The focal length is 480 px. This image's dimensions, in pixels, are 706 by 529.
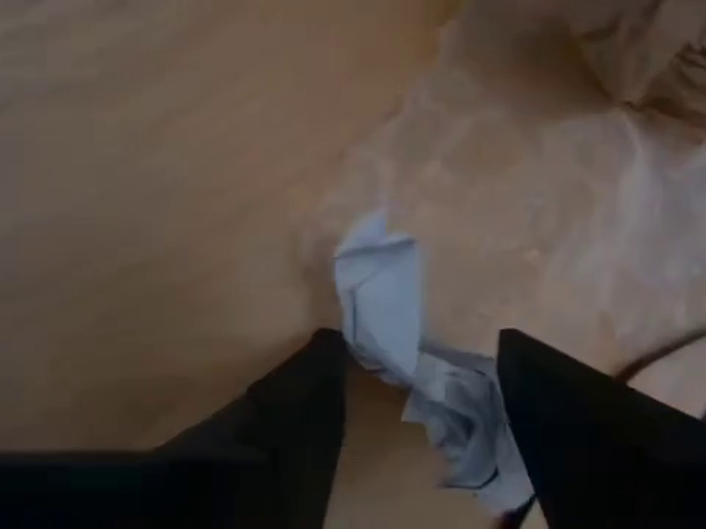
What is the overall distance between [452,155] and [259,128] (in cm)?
4.9

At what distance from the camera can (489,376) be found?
11.1cm

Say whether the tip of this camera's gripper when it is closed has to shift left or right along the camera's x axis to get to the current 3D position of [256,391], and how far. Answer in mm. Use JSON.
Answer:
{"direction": "left", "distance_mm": 31}

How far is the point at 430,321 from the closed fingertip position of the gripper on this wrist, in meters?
0.008

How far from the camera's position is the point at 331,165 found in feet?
0.332

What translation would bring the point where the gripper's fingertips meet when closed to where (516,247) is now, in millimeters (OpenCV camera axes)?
(27, -24, 16)

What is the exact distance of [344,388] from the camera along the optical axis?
0.340 feet

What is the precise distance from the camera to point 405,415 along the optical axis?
0.105 m

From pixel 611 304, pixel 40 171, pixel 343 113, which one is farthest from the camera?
pixel 611 304

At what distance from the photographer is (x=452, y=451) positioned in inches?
4.31

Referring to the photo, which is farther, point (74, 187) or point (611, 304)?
point (611, 304)

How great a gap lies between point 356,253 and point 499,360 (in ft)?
0.129

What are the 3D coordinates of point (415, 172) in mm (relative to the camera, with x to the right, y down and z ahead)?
(15, -22, 112)

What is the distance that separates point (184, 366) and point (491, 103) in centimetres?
9.7

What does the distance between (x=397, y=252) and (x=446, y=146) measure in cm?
3.3

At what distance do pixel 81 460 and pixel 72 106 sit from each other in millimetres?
68

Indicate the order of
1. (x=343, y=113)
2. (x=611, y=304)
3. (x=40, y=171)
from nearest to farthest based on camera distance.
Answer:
(x=40, y=171) < (x=343, y=113) < (x=611, y=304)

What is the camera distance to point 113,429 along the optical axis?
0.280 feet

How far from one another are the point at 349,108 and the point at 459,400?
0.229 feet

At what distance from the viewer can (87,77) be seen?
83 mm

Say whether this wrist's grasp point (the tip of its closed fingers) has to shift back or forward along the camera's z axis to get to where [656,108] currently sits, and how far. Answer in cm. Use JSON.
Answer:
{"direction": "forward", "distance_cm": 3.3}

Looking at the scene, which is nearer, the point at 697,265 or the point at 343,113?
the point at 343,113

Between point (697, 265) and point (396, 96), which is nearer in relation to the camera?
point (396, 96)

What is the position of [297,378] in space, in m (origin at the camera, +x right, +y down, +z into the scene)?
(-0.009, 0.019, 0.080)

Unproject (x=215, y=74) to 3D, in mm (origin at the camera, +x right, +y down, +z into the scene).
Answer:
(-26, -36, 92)

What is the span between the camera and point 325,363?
8.8cm

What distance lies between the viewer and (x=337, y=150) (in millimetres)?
102
